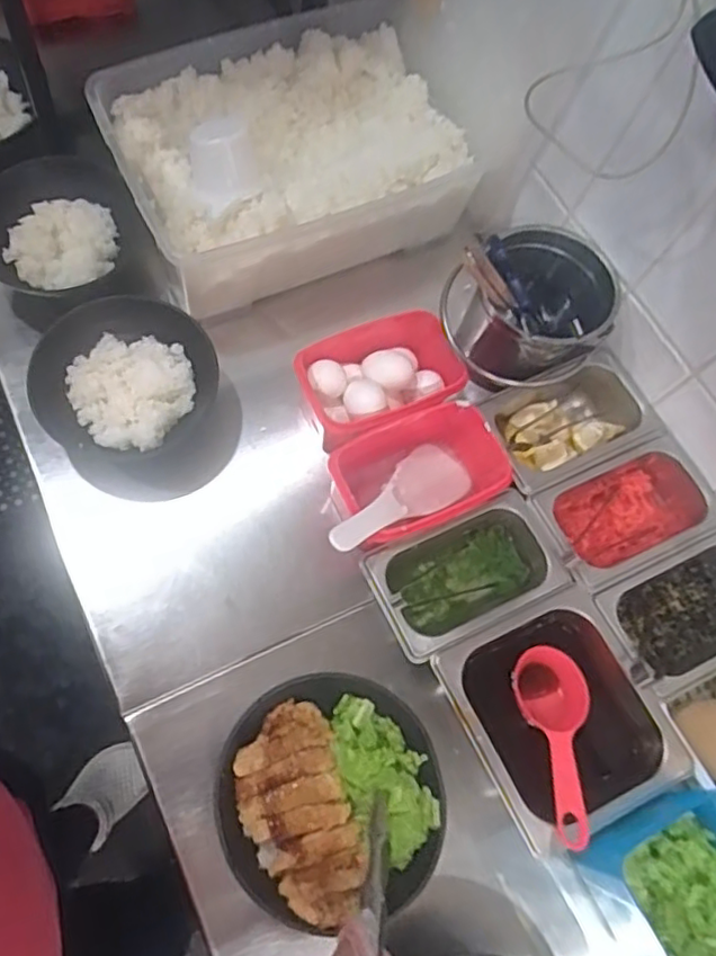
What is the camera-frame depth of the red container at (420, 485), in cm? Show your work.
Edges: (329, 537), (510, 462)
True size parallel to the image plane ≈ 19.2 cm
Size in pixels = √((510 − 329)² + (537 − 462)²) = 196 px
Focal length ≈ 680 px
Distance = focal length × true size ÷ size in pixels = 680 × 19.2 ÷ 196 = 66.6 cm
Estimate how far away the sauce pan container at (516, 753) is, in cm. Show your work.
Edges: (509, 616), (621, 818)
True size parallel to the image plane ≈ 20.6 cm
Size in pixels = √((621 − 509)² + (818 − 616)²) = 231 px
Distance = focal length × true size ÷ size in pixels = 680 × 20.6 ÷ 231 = 60.6 cm
